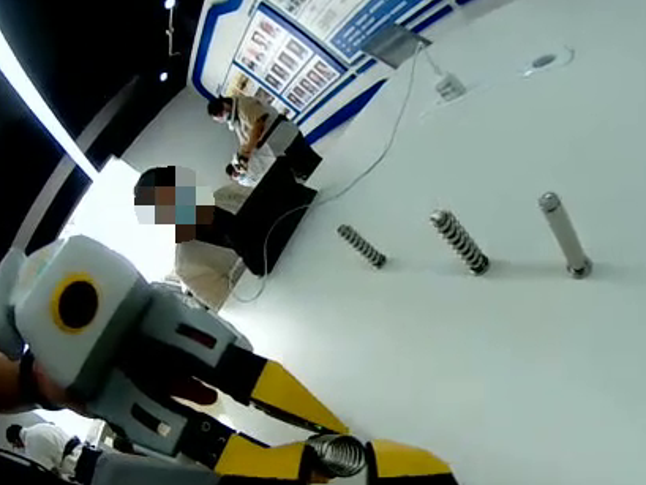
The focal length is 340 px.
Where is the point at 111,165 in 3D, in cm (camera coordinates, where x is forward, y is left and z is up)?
(375.5, 284.2, 113.4)

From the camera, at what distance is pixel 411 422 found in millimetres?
181

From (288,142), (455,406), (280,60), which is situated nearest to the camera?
(455,406)

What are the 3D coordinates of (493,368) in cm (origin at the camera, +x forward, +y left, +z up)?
(16.2, -9.8, -7.0)

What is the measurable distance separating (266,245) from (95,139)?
4.308 meters

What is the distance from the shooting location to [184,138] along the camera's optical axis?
4259 mm

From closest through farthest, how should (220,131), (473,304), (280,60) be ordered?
(473,304) → (280,60) → (220,131)

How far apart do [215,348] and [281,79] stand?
3.677 meters

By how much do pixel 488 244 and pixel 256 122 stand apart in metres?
2.113

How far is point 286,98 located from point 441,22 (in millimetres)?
2111

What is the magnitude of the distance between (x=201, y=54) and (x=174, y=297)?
14.264ft

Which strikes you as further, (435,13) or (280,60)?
(280,60)

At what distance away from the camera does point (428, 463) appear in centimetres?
7.3

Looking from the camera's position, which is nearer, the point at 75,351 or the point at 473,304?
the point at 75,351

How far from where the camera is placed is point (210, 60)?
3.525 metres

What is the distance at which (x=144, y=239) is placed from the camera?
3954 millimetres

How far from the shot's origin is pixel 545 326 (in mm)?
151

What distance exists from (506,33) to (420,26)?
1.875 metres

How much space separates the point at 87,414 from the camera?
0.427ft

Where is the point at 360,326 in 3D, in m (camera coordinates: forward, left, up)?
(0.296, -0.035, -0.077)

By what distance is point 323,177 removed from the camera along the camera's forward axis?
803mm

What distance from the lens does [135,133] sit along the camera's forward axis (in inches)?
155.74

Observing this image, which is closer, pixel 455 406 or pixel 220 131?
pixel 455 406
